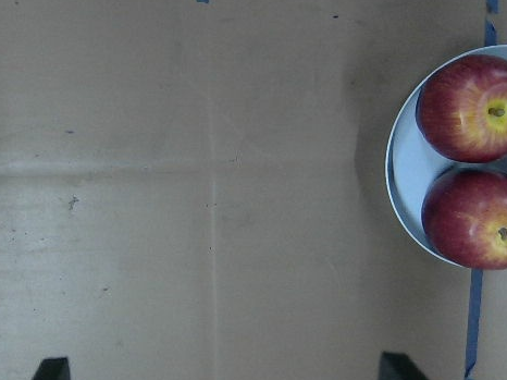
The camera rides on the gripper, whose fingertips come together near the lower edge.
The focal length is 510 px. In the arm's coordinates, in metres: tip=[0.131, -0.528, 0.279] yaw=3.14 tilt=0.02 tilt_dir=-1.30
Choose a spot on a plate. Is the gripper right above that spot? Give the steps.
Plate: pixel (415, 163)
Spot straight below the gripper: (202, 227)
Error right in the image ≈ 0.175 m
Error up in the image ≈ 0.050 m
Image right, in the arm's axes = (cos(yaw), sin(yaw)) = (cos(3.14), sin(3.14)) = (-1.000, 0.002)
Image up, in the arm's axes = (-sin(yaw), cos(yaw)) = (-0.002, -1.000)
Move = error right * image right + error up * image up = 0.175 * (-1.000, 0.002) + 0.050 * (-0.002, -1.000) = (-0.175, -0.050) m
Goal = tip + move = (0.131, -0.528) + (-0.175, -0.050) = (-0.044, -0.578) m
Distance to move = sqrt((-0.175)^2 + (-0.050)^2) = 0.182 m
Lined up (within 0.02 m)? 0.182 >= 0.02, so no
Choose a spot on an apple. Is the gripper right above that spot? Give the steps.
Apple: pixel (472, 106)
Spot straight below the gripper: (202, 227)
Error right in the image ≈ 0.187 m
Error up in the image ≈ 0.092 m
Image right, in the arm's axes = (cos(yaw), sin(yaw)) = (cos(3.14), sin(3.14)) = (-1.000, 0.002)
Image up, in the arm's axes = (-sin(yaw), cos(yaw)) = (-0.002, -1.000)
Move = error right * image right + error up * image up = 0.187 * (-1.000, 0.002) + 0.092 * (-0.002, -1.000) = (-0.187, -0.092) m
Goal = tip + move = (0.131, -0.528) + (-0.187, -0.092) = (-0.056, -0.620) m
Distance to move = sqrt((-0.187)^2 + (-0.092)^2) = 0.208 m
Lined up (within 0.02 m)? 0.208 >= 0.02, so no
